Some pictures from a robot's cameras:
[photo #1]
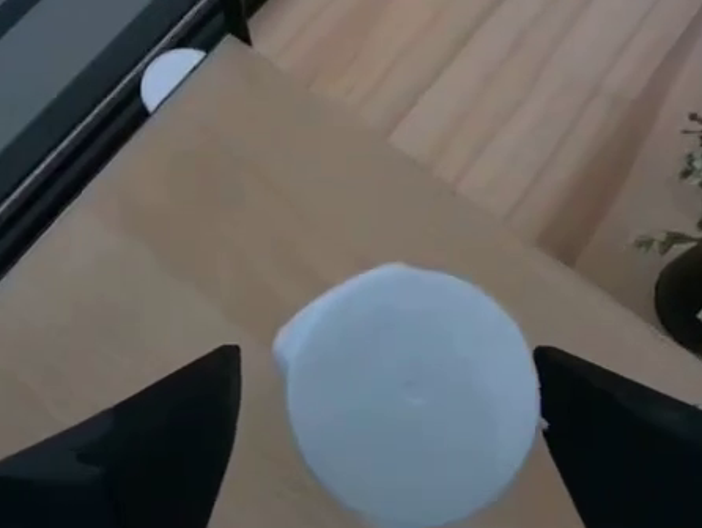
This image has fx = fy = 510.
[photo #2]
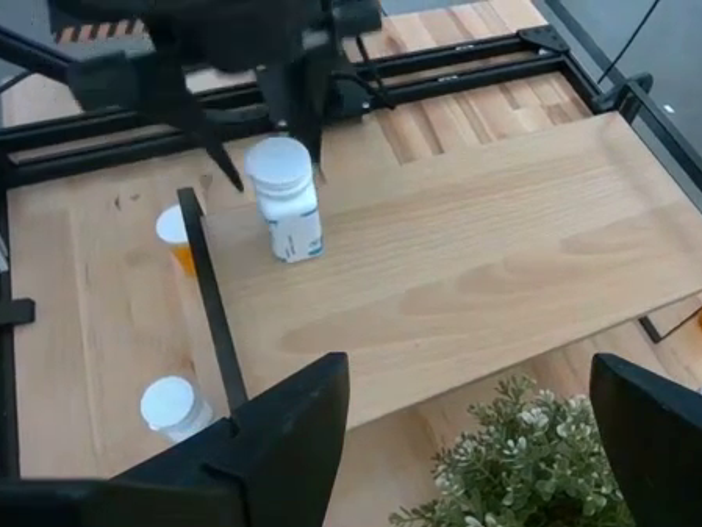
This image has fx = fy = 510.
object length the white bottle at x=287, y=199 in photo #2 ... 3.6 inches
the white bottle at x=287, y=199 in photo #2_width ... 1.6 inches
